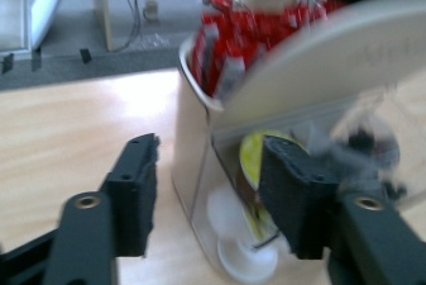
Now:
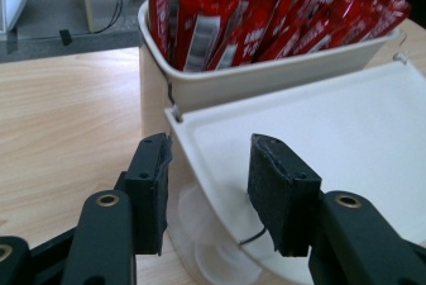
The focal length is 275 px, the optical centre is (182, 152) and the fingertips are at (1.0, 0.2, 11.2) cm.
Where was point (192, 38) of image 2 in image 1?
[223, 77]
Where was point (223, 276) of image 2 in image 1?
[243, 271]
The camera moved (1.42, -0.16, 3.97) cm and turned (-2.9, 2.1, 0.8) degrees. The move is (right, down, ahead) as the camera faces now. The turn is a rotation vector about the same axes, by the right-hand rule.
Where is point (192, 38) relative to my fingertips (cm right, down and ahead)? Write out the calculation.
In image 1: (223, 77)
Lens distortion: small
Corrected for the turn = (223, 77) rotated by (2.9, -2.1, -0.8) degrees = (212, 62)
Disparity in y = 62 - 38 = 24 px
Pixels from centre = 62 - 152 = -90 px
Depth = (focal length * move down - pixels from centre * move ahead) / disparity = (275 * (-0.16) - (-90) * 3.97) / 24 = (-44 - (-357.3)) / 24 = 313.3 / 24 = 13.1 cm
Right of the camera = (x - centre x) * depth / focal length = (192 - 182) * 13.1 / 275 = 0.5 cm
Down from the camera = (y - centre y) * depth / focal length = (38 - 152) * 13.1 / 275 = -5.4 cm
Offset = (right, down, depth) - fingertips = (0.5, -5.4, 13.1) - (1.0, 0.2, 11.2) = (-0.5, -5.6, 1.9) cm
Between the fingers? no
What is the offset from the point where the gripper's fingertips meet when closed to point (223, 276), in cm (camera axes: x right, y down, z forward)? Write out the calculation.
In image 1: (243, 271)
Lens distortion: small
Corrected for the turn = (243, 271) rotated by (2.9, -2.1, -0.8) degrees = (233, 253)
Disparity in y = 253 - 276 = -23 px
Pixels from centre = 253 - 152 = 101 px
Depth = (focal length * move down - pixels from centre * move ahead) / disparity = (275 * (-0.16) - 101 * 3.97) / (-23) = (-44 - 400.97) / (-23) = -444.97 / (-23) = 19.3 cm
Right of the camera = (x - centre x) * depth / focal length = (223 - 182) * 19.3 / 275 = 2.9 cm
Down from the camera = (y - centre y) * depth / focal length = (276 - 152) * 19.3 / 275 = 8.7 cm
Offset = (right, down, depth) - fingertips = (2.9, 8.7, 19.3) - (1.0, 0.2, 11.2) = (1.9, 8.5, 8.1) cm
Between the fingers? no
